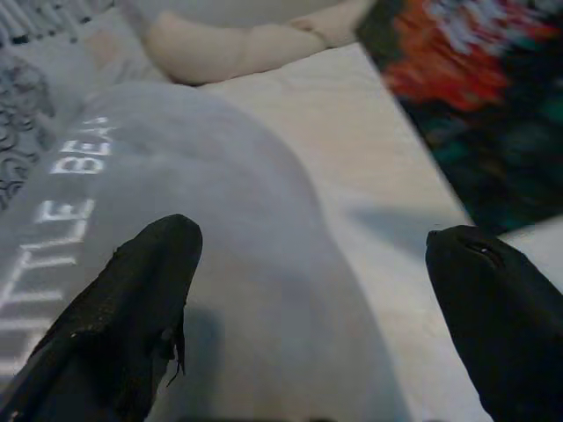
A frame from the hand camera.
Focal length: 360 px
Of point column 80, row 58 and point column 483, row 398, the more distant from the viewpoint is point column 80, row 58.
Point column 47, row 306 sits 13.3 cm from the camera.
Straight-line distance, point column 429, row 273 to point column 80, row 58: 55.7 cm.
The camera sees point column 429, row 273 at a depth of 10.0 cm.
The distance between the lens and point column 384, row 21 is 26.5 cm.
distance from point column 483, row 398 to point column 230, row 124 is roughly 27.9 cm
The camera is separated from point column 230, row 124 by 31.2 cm.
